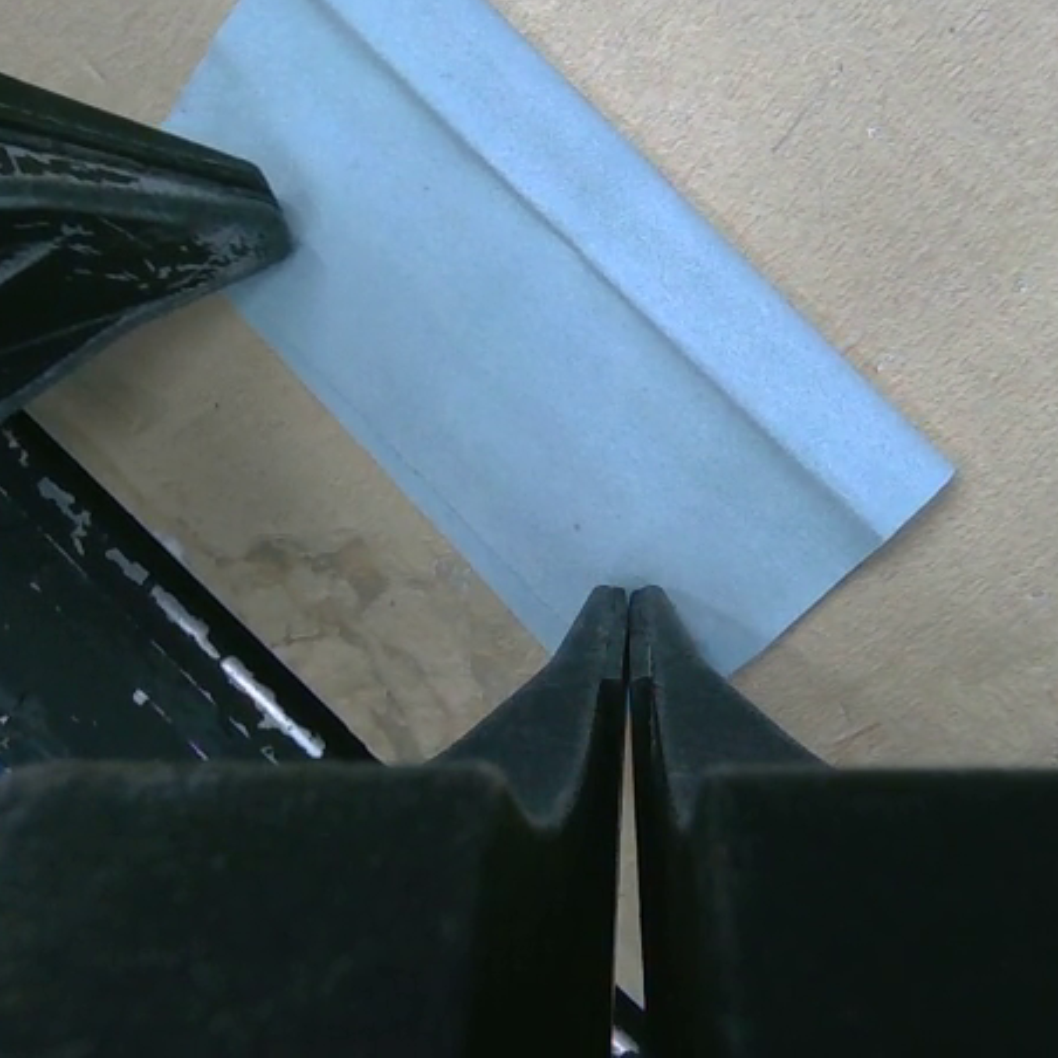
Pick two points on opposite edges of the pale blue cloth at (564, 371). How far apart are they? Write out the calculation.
True size ≈ 13.8 cm
Endpoints: (223, 26), (803, 612)
Apparent size = sqrt((803 - 223)^2 + (612 - 26)^2) = 824 px
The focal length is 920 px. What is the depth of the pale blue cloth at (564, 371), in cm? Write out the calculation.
Distance from the camera = focal length * true size / apparent size = 920 * 13.8 / 824 = 15.4 cm
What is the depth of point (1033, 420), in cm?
13.3
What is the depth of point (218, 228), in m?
0.140
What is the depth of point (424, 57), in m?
0.146
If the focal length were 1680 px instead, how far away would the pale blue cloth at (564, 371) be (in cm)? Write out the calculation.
Distance from the camera = focal length * true size / apparent size = 1680 * 13.8 / 824 = 28.1 cm
